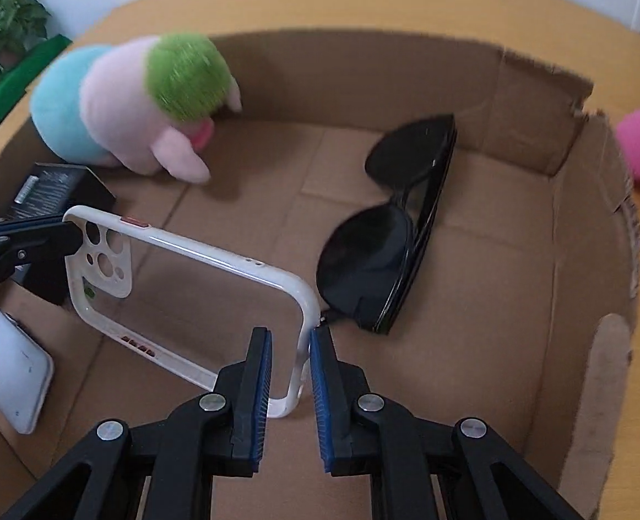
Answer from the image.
Question: Is the point at (x=572, y=282) more distant from the camera than 30 cm?
Answer: no

Question: Is the point at (x=296, y=19) more distant from the camera than 79 cm?
Answer: no

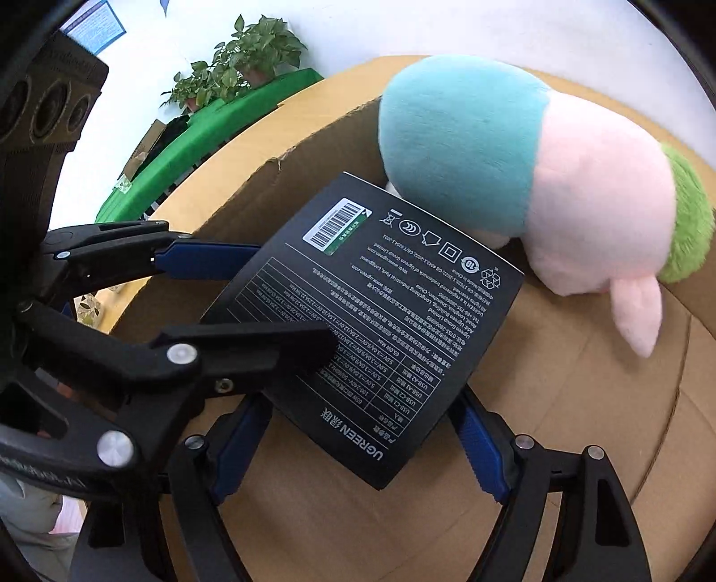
Question: Is the point at (x=482, y=278) more distant from the camera than 4 cm?
Answer: yes

Question: Is the point at (x=330, y=447) more distant from the camera than 5.2 cm?
Answer: yes

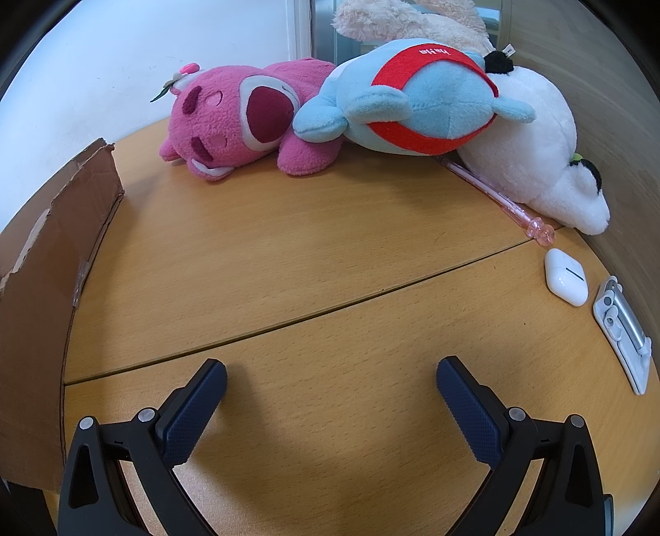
Question: Is the point at (x=169, y=216) more distant from the camera than 10 cm?
Answer: yes

Question: Is the point at (x=251, y=346) more distant from the camera than 20 cm?
Answer: no

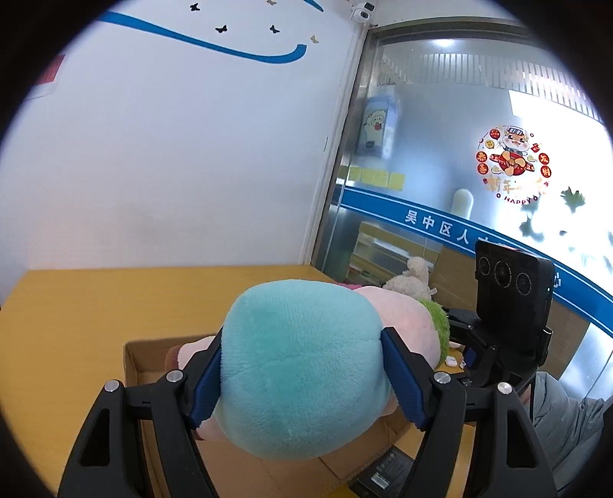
Question: Is the point at (x=182, y=215) more distant from the camera than 110 cm?
Answer: no

Question: Is the point at (x=254, y=317) more distant from the camera than 20 cm?
Answer: no

